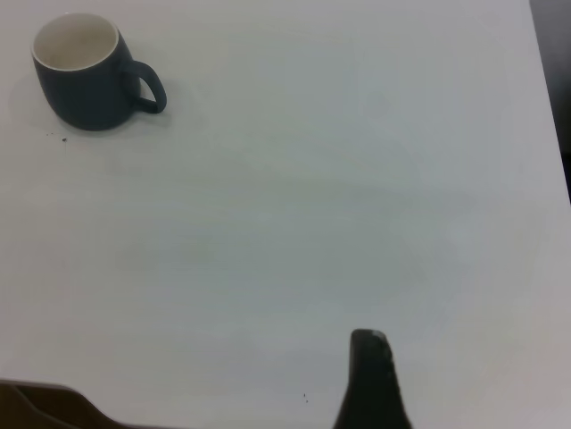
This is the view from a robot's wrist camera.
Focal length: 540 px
Prompt: What distance is point (394,63) from the camera at? Answer in mm. Roughly is fine. Answer in a sentence.
Response: That's 632 millimeters.

Prompt: What is the distance between point (163,105) and point (352,229), measured point to point? Answer in mm. Roughly is fine. Tell me briefly.
Response: Around 238 millimeters.

Prompt: Which lies at a shorter distance from the camera: point (405,17) or point (293,370)? Tell me briefly.
Response: Point (293,370), I think.

Prompt: Does point (177,352) lie farther from the camera than point (163,105)?
Response: No.

